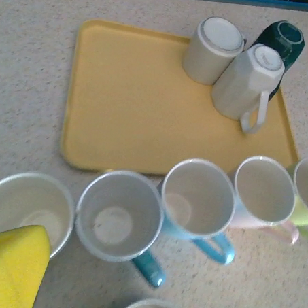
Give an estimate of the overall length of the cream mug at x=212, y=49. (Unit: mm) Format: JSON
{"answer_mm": 107}
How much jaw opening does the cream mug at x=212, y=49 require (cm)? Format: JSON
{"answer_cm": 7.1}
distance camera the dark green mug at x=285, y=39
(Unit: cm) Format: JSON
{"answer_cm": 41.1}
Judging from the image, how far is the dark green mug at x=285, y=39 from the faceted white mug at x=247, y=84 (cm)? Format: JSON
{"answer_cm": 10.5}
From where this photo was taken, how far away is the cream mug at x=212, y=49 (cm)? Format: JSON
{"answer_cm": 40.4}
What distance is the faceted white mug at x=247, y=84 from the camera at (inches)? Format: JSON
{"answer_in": 15.2}
